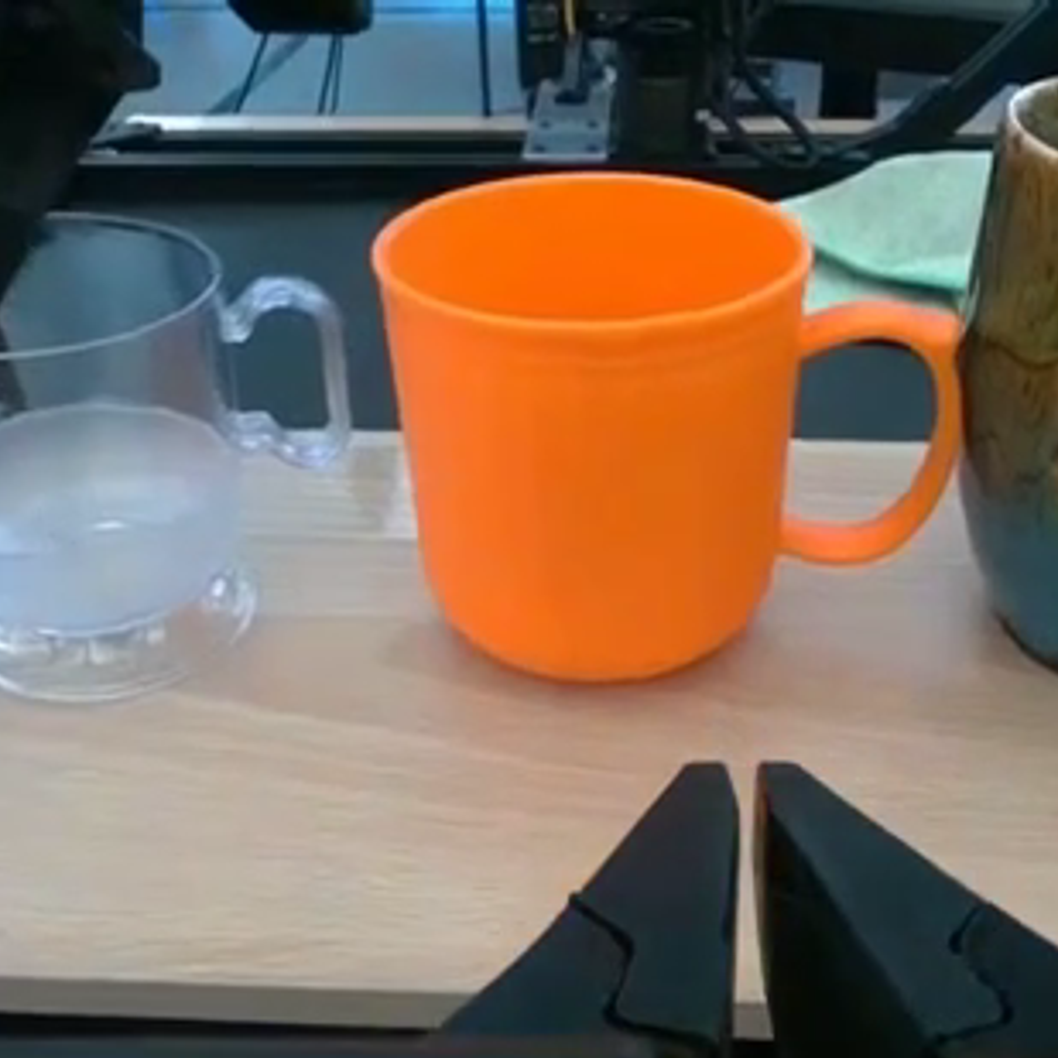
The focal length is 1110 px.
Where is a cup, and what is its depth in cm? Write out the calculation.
Location: (63, 439)
Edge pixels: (41, 232), (224, 649)
Size in the image = √((224 - 41)² + (649 - 232)²) = 455 px
Real size ≈ 9.9 cm
Distance from the camera = focal length × real size / size in the image = 1110 × 9.9 / 455 = 24.2 cm
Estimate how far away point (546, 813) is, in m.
0.21
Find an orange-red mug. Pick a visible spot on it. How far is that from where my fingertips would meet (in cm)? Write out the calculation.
Where the fingertips would meet: at (749, 821), depth ≈ 11.0 cm
Orange-red mug: at (573, 576), depth ≈ 21.8 cm
Forward = object depth - fingertip depth = 21.8 - 11.0 = 10.8 cm
Right of the fingertips ≈ -2.4 cm
Down from the fingertips ≈ -2.9 cm
Distance = √(forward² + right² + down²) = √(10.8² + (-2.4)² + (-2.9)²) = 11.4 cm
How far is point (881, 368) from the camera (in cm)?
44.2
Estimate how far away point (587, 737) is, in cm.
22.6
